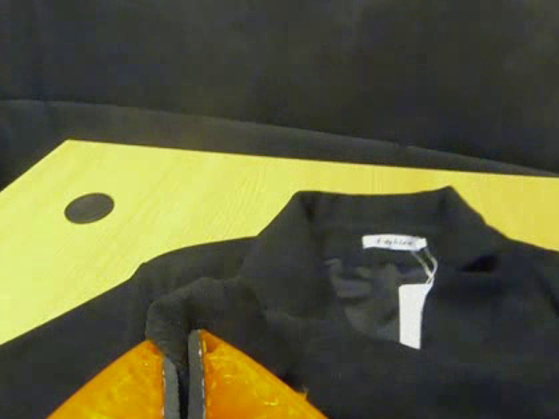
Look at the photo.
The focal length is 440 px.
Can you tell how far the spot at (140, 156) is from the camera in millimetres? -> 440
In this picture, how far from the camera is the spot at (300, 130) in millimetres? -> 596
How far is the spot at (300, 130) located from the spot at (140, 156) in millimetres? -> 242
